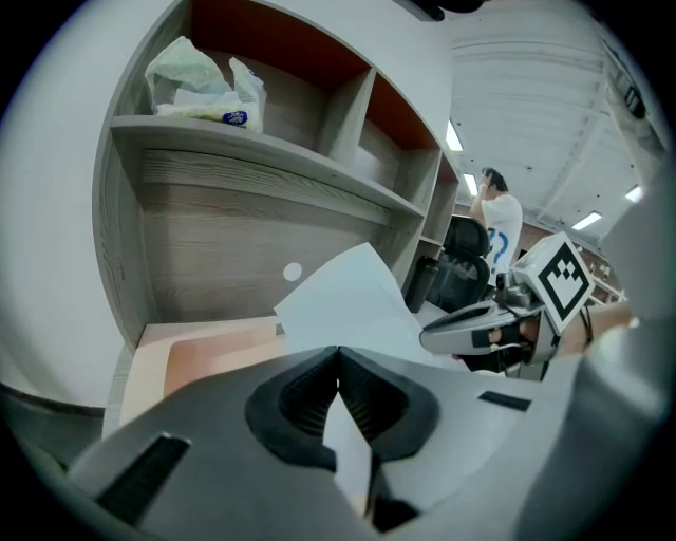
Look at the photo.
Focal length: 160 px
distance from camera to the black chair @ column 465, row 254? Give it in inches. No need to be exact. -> It's 23 in away.
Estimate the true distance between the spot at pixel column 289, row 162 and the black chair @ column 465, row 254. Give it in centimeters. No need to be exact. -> Roughly 75 cm.
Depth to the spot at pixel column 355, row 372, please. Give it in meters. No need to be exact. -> Its depth is about 0.08 m.
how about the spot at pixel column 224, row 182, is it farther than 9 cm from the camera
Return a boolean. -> True
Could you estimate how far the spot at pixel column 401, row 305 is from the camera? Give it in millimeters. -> It's 197 mm away.
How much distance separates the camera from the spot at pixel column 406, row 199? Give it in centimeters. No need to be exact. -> Its depth is about 46 cm.
